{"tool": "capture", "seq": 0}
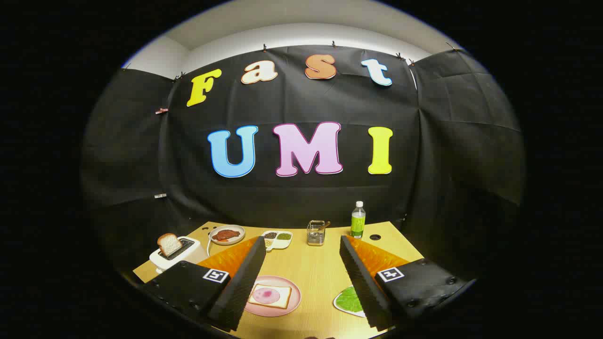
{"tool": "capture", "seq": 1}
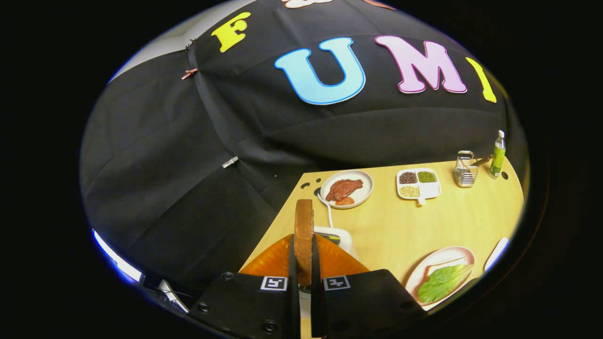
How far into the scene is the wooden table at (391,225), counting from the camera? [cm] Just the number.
37.0
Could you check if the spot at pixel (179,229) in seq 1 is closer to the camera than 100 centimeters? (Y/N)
Y
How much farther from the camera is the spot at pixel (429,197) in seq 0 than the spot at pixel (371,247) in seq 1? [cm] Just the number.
43.9
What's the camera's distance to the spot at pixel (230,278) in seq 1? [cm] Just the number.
5.9
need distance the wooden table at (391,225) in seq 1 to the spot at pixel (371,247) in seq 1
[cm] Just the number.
9.4
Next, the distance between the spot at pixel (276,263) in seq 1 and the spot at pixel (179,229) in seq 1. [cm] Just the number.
70.1
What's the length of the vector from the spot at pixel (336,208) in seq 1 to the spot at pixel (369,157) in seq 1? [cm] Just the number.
31.6
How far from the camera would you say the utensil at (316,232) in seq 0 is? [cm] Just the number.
62.8
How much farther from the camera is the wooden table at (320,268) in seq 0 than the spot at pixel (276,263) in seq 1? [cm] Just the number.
36.7
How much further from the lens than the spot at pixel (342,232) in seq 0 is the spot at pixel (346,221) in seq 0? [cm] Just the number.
15.5
